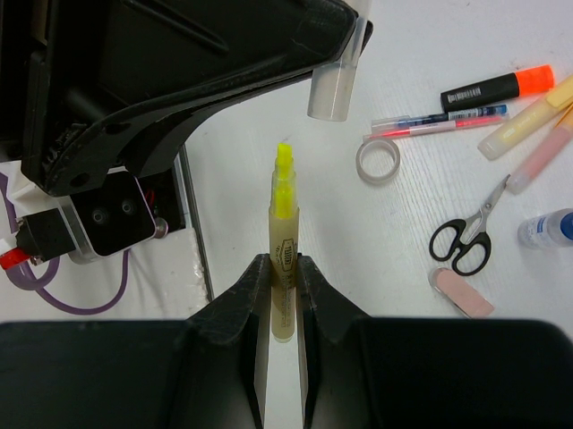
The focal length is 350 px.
Against the yellow highlighter near x=283, y=210, in depth from the camera, the blue-capped bottle is farther.
Pushing the yellow highlighter near x=283, y=210 to the pink eraser moves it, in depth from the camera, farther
To be horizontally centred in the photo, the pink eraser would need to move left.
